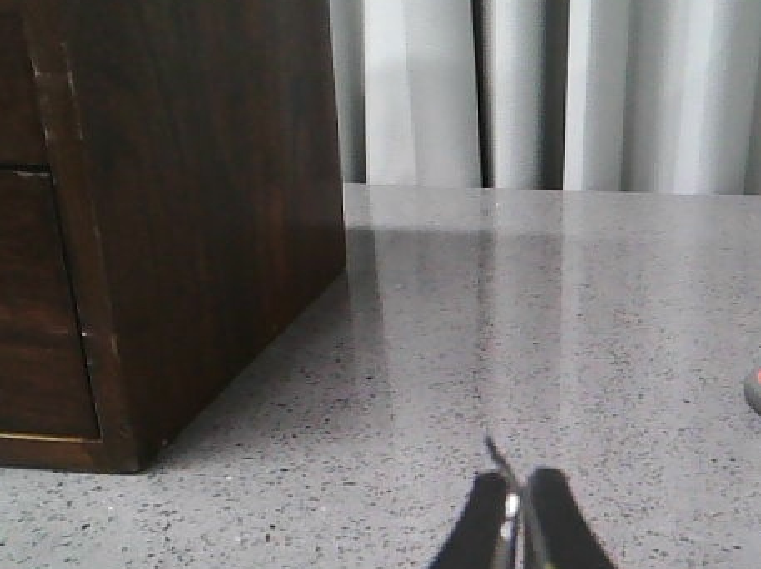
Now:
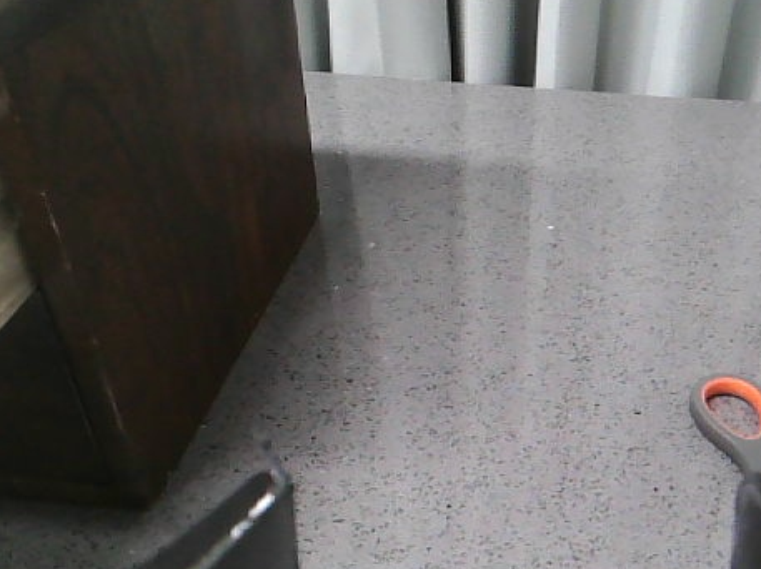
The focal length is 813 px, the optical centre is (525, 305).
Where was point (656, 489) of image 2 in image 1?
[715, 461]
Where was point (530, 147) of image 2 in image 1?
[559, 224]
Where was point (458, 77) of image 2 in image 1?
[488, 185]
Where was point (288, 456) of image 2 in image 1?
[298, 434]
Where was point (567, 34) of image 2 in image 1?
[592, 138]
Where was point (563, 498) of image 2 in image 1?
[607, 466]
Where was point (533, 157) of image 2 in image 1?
[563, 230]
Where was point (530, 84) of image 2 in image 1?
[558, 187]
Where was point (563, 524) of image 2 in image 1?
[609, 487]
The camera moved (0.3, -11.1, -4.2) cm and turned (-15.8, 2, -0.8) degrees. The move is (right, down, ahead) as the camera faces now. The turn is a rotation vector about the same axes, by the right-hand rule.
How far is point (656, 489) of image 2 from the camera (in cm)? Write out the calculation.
Same point in image 1: (715, 461)
Lens distortion: small
Corrected for the turn = (715, 461) rotated by (15.8, -2, 0.8) degrees = (682, 237)
Disparity in y = 237 - 489 = -252 px
Pixels from centre = 237 - 305 = -68 px
Depth = (focal length · move down - pixels from centre · move ahead) / disparity = (813 · (-11.1) - (-68) · (-4.2)) / (-252) = (-9024.3 - 285.6) / (-252) = -9309.9 / (-252) = 36.9 cm
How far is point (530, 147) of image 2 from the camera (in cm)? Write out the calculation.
Same point in image 1: (559, 224)
Lens distortion: small
Corrected for the turn = (559, 224) rotated by (15.8, -2, 0.8) degrees = (535, -15)
Disparity in y = -15 - 147 = -162 px
Pixels from centre = -15 - 305 = -320 px
Depth = (focal length · move down - pixels from centre · move ahead) / disparity = (813 · (-11.1) - (-320) · (-4.2)) / (-162) = (-9024.3 - 1344) / (-162) = -10368.3 / (-162) = 64.0 cm
